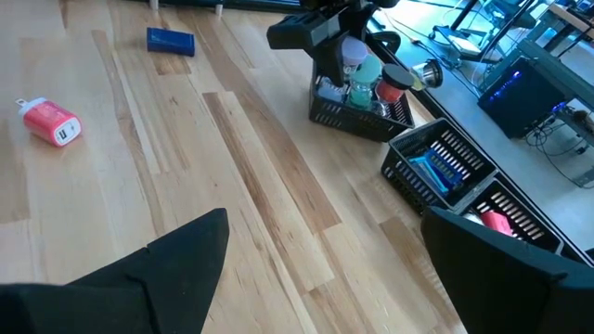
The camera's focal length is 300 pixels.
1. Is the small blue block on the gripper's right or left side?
Left.
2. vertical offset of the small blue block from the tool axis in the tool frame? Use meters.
Up: 0.07 m.
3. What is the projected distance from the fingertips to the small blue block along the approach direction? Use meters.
0.35 m.
